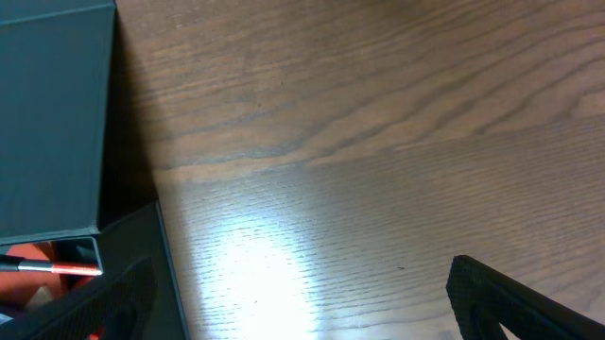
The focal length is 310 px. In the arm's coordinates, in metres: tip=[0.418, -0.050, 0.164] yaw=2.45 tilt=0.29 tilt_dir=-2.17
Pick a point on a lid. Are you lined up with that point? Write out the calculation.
Lid: pixel (58, 31)
Where the gripper would land: (306, 179)
Error right in the image ~ -0.202 m
Error up in the image ~ 0.123 m
Image right, in the arm's axes = (cos(yaw), sin(yaw)) = (cos(2.45), sin(2.45)) = (-0.770, 0.638)
Image up, in the arm's axes = (-sin(yaw), cos(yaw)) = (-0.638, -0.770)
Move = error right * image right + error up * image up = -0.202 * (-0.770, 0.638) + 0.123 * (-0.638, -0.770) = (0.077, -0.224) m
Goal = tip + move = (0.418, -0.050) + (0.077, -0.224) = (0.495, -0.274) m
Length of the move = sqrt(0.077**2 + (-0.224)**2) = 0.237 m
Lined up (within 0.02 m)? 0.237 >= 0.02, so no
